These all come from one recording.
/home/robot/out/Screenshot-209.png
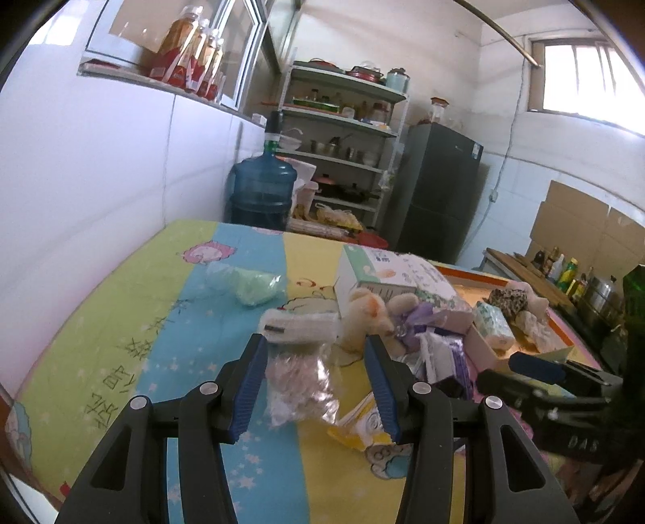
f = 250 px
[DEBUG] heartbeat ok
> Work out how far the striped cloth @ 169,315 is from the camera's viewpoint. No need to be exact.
Its depth is about 9 in.
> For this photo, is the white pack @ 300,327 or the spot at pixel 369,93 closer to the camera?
Going with the white pack @ 300,327.
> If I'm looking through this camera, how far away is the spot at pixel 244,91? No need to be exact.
That's 37 in.
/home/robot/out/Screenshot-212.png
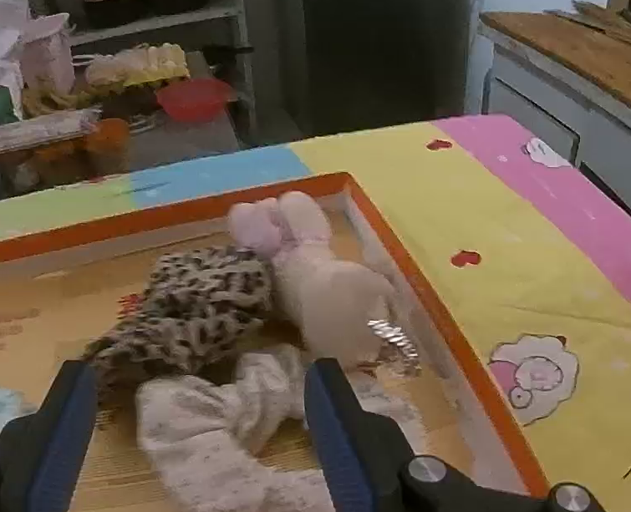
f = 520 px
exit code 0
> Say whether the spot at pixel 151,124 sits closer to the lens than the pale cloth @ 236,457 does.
no
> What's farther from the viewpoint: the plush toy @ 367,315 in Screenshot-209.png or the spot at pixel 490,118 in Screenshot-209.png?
The spot at pixel 490,118 in Screenshot-209.png is more distant.
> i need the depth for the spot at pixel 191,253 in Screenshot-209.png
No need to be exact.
I'd say 13 in.
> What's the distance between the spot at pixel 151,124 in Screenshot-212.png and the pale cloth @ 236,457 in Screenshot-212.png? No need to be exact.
It comes to 41 in.
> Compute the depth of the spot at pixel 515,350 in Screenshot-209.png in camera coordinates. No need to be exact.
Its depth is about 11 in.
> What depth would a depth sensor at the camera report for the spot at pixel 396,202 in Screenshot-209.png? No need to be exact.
Maybe 83 in.
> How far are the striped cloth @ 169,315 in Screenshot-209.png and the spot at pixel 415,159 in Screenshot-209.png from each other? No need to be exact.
Just about 84 in.
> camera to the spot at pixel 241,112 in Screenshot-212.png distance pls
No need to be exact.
It's roughly 80 in from the lens.
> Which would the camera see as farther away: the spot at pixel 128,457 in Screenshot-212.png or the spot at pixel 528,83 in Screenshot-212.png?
the spot at pixel 528,83 in Screenshot-212.png
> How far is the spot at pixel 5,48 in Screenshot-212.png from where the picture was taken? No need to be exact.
Approximately 41 in.
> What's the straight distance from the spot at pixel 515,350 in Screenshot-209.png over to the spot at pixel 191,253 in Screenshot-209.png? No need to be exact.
20 in or so.
